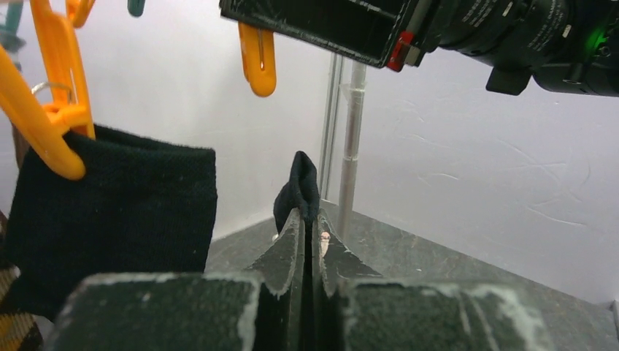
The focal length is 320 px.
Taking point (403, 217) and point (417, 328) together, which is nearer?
point (417, 328)

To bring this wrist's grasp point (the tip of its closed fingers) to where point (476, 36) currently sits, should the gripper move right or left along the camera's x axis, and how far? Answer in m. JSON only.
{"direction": "right", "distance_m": 0.096}

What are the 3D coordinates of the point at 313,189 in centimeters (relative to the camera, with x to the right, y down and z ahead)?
(0.0, 0.6, 15.3)

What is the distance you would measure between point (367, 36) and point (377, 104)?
2.374 ft

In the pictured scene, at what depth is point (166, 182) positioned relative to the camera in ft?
0.48

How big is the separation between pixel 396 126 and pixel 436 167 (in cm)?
14.7

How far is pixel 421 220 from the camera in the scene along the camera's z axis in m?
0.84

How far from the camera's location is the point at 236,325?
0.03m

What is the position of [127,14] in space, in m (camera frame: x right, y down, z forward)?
(-0.289, -0.249, 0.482)

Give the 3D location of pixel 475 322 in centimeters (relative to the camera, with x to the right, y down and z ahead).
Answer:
(1.6, 1.4, 3.0)

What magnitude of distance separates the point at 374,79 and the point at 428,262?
1.598 ft

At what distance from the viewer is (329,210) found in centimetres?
90.7

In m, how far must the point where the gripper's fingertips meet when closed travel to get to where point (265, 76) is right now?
0.07

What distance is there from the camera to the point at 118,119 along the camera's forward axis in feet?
1.68

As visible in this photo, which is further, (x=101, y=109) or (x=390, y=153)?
(x=390, y=153)

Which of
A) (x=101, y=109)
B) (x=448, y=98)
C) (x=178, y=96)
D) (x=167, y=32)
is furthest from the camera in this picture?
(x=448, y=98)

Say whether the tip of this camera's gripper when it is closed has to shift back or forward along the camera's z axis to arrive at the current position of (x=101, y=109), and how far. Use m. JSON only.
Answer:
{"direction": "forward", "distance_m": 0.342}

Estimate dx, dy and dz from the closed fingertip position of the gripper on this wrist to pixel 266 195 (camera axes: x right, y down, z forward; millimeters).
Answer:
(-125, 31, 681)

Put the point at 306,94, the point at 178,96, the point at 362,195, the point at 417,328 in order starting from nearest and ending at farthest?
the point at 417,328, the point at 178,96, the point at 306,94, the point at 362,195

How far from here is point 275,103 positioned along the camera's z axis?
2.539ft

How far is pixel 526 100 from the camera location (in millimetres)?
650

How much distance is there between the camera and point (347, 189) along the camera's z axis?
19.59 inches

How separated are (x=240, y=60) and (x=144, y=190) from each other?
58.2 centimetres

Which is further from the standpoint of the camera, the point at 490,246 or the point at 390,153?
the point at 390,153

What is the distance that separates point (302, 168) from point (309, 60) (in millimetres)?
725

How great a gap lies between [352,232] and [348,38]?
2.244ft

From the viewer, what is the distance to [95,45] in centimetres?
46.1
